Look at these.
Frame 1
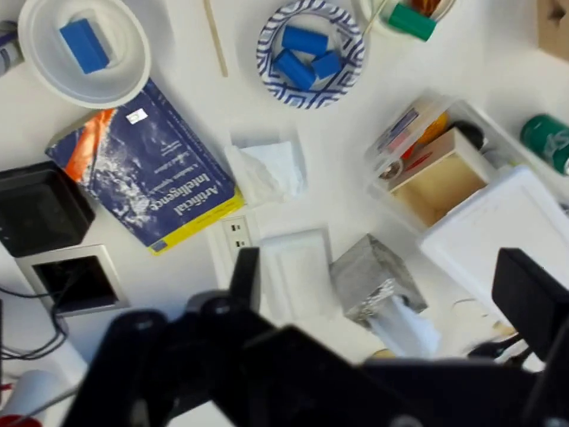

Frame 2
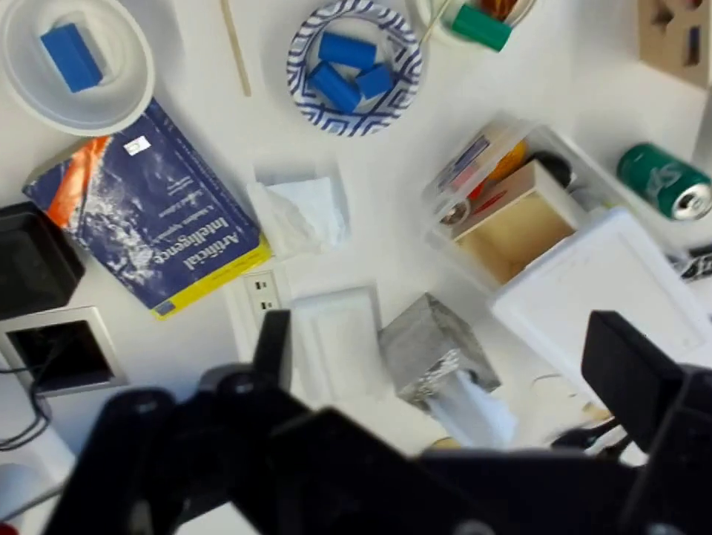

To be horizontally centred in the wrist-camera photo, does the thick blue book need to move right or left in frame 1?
Right.
